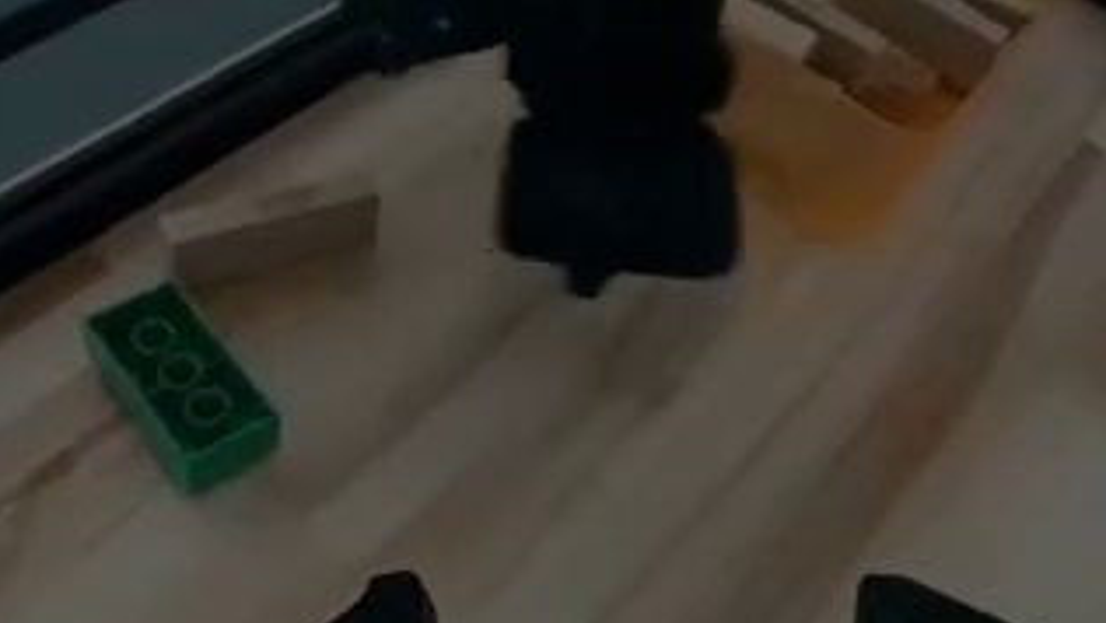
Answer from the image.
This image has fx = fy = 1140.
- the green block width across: 3.4 centimetres
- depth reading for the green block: 34.9 centimetres
